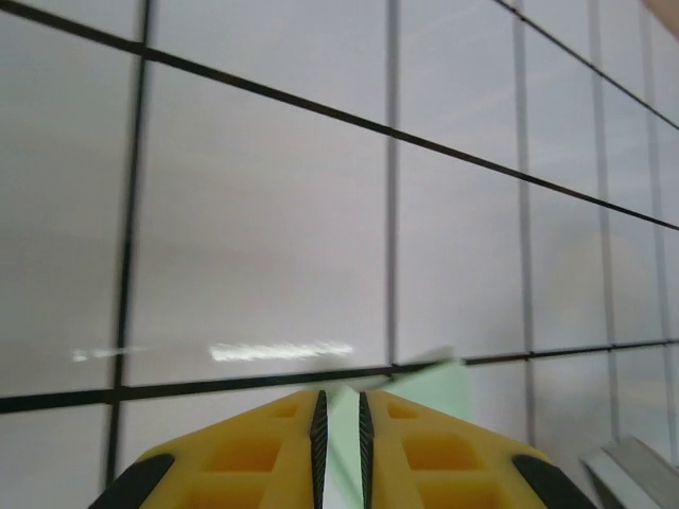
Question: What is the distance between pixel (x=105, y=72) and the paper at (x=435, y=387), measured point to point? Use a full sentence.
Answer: distance from pixel (x=105, y=72) to the paper at (x=435, y=387) is roughly 168 mm

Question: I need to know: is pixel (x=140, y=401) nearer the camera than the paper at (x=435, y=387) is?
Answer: Yes.

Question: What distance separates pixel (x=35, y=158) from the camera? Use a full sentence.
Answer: From the look of it, pixel (x=35, y=158) is 107 mm from the camera.

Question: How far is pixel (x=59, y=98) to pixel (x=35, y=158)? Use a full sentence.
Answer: The vector from pixel (x=59, y=98) to pixel (x=35, y=158) has a length of 18 mm.

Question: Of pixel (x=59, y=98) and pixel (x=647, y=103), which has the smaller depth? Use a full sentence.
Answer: Pixel (x=59, y=98) and pixel (x=647, y=103) differ in depth, and the closer of them is pixel (x=59, y=98).

